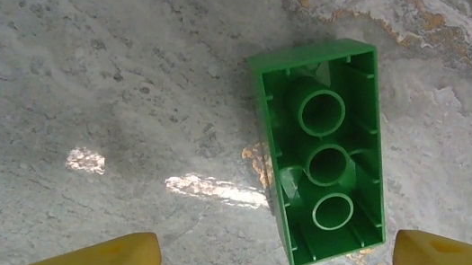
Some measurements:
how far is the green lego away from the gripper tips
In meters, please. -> Approx. 0.039 m.
